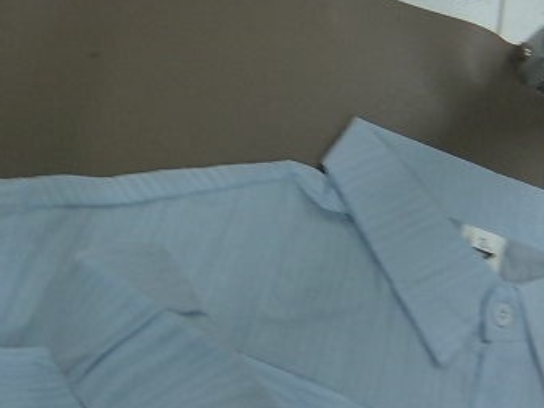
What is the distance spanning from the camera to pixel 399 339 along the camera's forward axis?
38.0 centimetres

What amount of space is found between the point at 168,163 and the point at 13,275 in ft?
0.310

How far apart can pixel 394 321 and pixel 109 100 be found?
0.608 feet

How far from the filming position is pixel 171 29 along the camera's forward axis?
1.335 feet

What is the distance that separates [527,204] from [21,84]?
288mm

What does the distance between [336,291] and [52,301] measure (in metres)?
0.139

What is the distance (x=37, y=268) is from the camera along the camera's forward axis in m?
0.337

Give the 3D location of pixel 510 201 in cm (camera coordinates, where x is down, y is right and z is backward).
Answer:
(-0.2, 13.5, -42.9)

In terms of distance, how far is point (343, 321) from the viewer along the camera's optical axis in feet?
1.227

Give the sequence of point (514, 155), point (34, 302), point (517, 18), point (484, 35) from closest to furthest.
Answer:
point (34, 302)
point (514, 155)
point (484, 35)
point (517, 18)

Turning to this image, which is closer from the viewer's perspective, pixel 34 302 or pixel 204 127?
pixel 34 302

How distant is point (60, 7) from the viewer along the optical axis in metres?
0.391

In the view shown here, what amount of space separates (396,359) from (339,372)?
3.1 cm

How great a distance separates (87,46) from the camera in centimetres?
38.7

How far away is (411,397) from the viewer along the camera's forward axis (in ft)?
1.217

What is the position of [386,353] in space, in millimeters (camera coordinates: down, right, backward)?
(73, 56, -375)

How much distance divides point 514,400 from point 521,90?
0.190 m

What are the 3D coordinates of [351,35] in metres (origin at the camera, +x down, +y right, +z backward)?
(-0.102, 0.049, -0.443)

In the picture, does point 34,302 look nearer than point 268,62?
Yes

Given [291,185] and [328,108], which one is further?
[328,108]

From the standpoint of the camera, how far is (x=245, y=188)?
1.259ft

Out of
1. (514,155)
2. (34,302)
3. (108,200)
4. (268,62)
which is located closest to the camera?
(34,302)

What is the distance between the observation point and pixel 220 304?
358mm
